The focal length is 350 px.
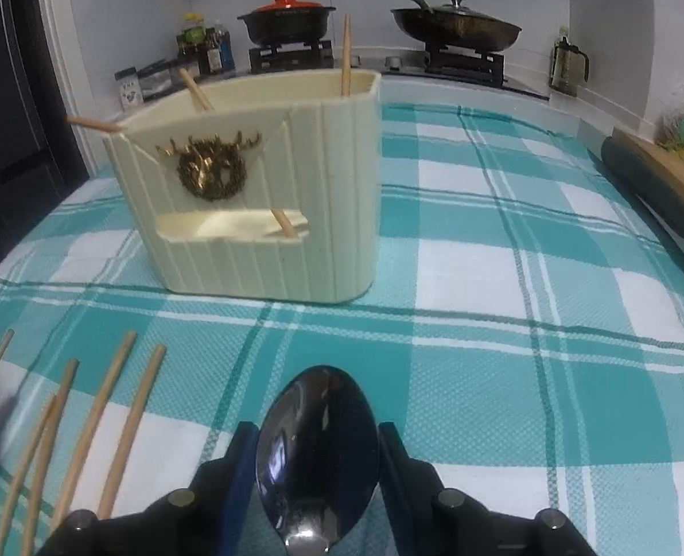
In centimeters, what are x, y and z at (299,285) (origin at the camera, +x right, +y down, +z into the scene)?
(-2.5, 0.4, 21.3)

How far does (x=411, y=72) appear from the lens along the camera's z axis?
0.660m

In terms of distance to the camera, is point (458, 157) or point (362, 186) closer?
point (362, 186)

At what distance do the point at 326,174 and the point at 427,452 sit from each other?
13.8cm

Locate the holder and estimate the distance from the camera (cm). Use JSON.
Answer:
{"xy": [262, 193], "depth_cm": 17.3}

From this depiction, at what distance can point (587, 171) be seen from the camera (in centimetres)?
42.8

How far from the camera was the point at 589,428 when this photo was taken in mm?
145

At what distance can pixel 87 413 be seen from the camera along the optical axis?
158 mm

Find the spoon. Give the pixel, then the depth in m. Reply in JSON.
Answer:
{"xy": [318, 446], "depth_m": 0.095}

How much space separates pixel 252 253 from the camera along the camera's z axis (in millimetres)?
201

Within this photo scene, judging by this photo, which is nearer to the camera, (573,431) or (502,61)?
(573,431)

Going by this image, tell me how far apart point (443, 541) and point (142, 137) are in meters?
0.208

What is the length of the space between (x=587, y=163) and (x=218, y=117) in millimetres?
570

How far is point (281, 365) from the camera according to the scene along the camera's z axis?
0.185 m

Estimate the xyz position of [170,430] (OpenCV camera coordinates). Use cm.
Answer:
(-8.8, 7.6, 15.4)

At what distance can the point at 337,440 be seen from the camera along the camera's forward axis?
96 mm

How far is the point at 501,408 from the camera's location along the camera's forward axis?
0.161m

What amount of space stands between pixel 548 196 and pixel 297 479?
38.6 centimetres

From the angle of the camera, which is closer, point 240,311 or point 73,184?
point 240,311
